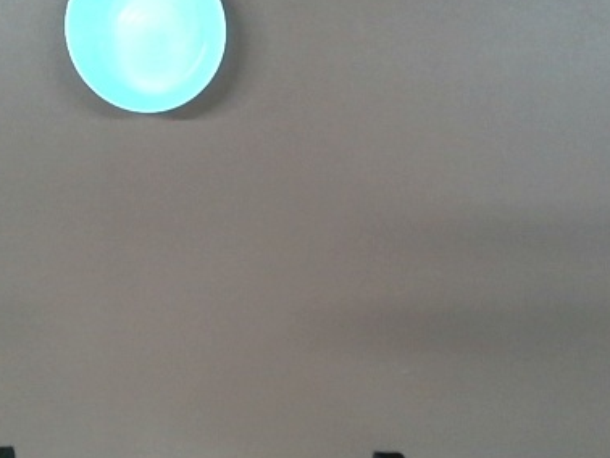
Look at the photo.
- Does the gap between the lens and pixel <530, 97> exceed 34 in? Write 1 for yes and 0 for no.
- 0
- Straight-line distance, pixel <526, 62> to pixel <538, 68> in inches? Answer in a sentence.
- The distance separating pixel <526, 62> and pixel <538, 68> is roughly 0.4 in.
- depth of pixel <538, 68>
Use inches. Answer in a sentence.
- The depth of pixel <538, 68> is 20.9 in.
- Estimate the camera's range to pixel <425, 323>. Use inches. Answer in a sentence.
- The estimated depth of pixel <425, 323> from the camera is 22.6 in.
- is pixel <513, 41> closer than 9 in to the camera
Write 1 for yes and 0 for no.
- 0
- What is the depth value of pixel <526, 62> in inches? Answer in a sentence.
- The estimated depth of pixel <526, 62> from the camera is 20.8 in.
